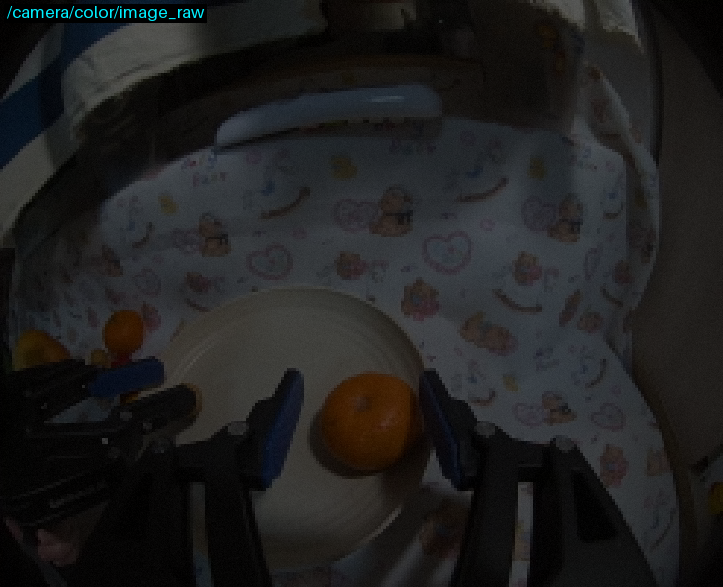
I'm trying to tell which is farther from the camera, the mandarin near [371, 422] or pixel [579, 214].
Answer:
pixel [579, 214]
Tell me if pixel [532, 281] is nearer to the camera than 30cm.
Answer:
yep
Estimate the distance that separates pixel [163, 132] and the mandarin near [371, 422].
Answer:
35.9cm
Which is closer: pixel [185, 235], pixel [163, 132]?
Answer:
pixel [185, 235]
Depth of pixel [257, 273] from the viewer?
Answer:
20.8cm
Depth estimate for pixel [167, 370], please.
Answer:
16.8cm
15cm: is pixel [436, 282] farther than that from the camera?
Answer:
yep
